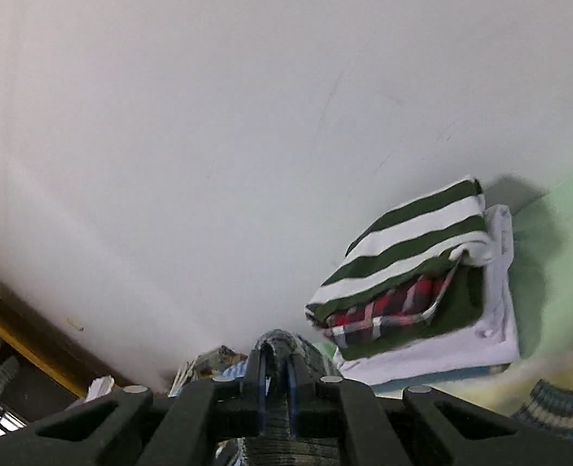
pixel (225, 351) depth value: 113.8cm
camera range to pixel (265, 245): 75.2cm
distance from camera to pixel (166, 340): 129.2cm
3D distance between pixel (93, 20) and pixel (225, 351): 93.3cm
